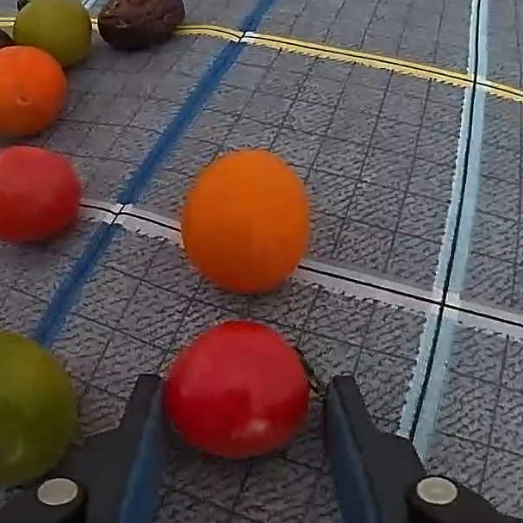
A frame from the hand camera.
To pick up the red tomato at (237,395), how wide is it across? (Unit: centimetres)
3.1 centimetres
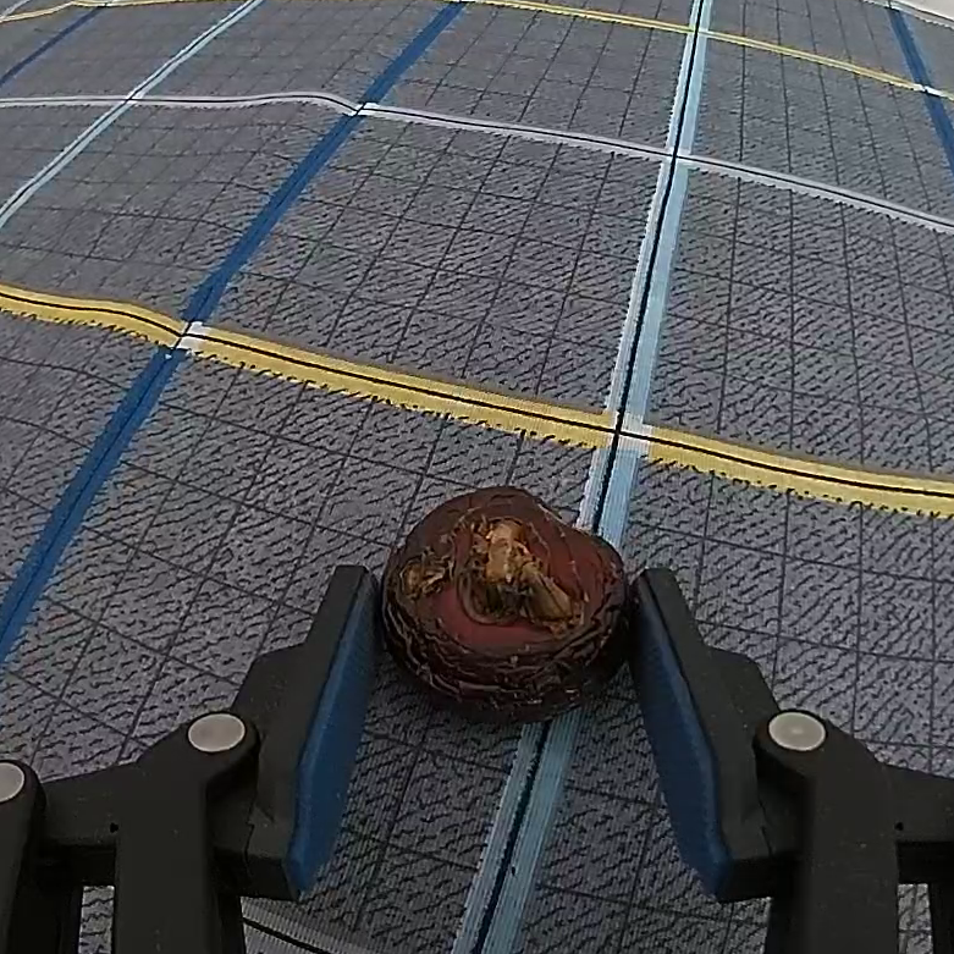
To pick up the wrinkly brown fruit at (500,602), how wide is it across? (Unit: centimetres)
3.8 centimetres
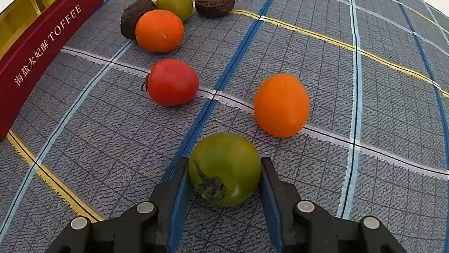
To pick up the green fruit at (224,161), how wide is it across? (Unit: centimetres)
3.4 centimetres
